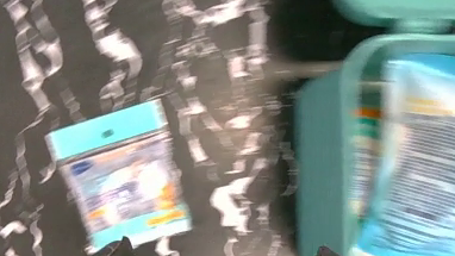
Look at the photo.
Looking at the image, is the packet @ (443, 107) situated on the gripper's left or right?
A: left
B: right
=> B
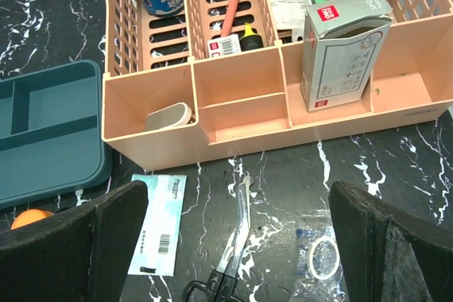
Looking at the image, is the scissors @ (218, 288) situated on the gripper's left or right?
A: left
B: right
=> A
